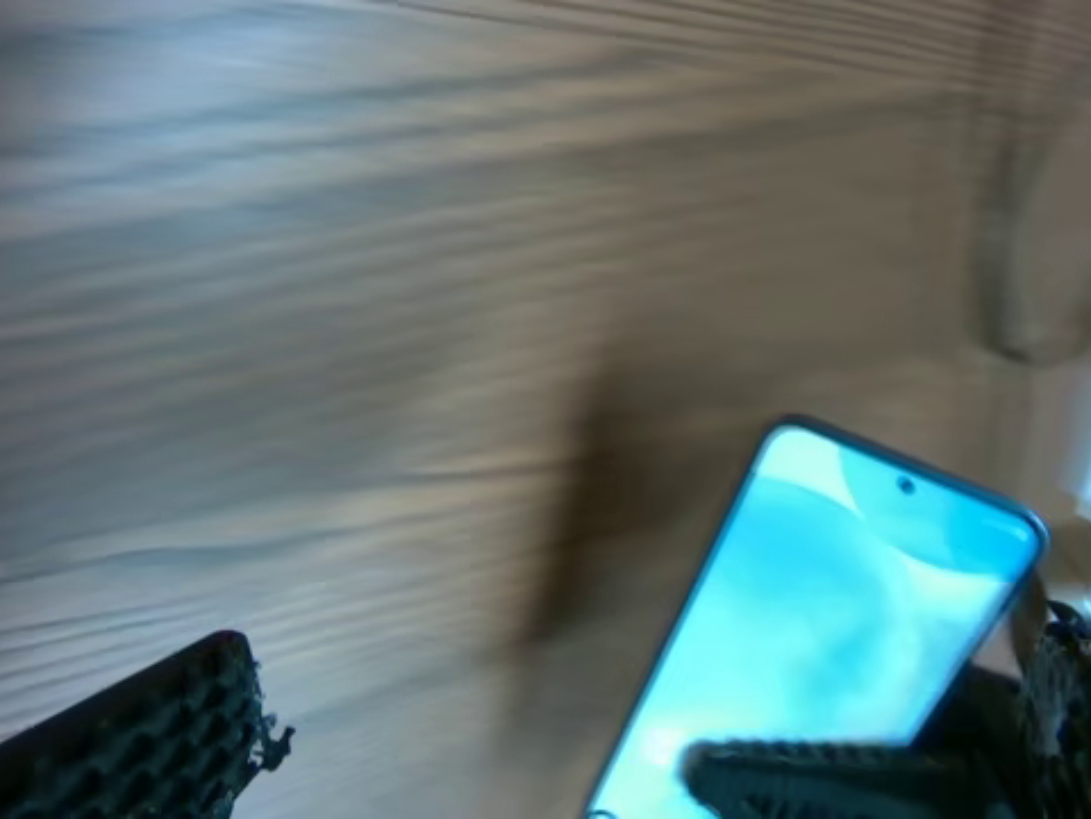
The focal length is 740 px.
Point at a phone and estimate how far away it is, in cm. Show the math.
Pixel: (871, 558)
Edges: (687, 605), (925, 720)
Size in the image = sqrt((925 - 687)^2 + (720 - 605)^2) = 264 px
Actual size ≈ 7.1 cm
Depth = focal length * actual size / size in the image = 740 * 7.1 / 264 = 19.9 cm
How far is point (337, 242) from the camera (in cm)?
18.5
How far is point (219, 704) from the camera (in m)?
0.09
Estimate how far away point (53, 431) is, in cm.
16.3
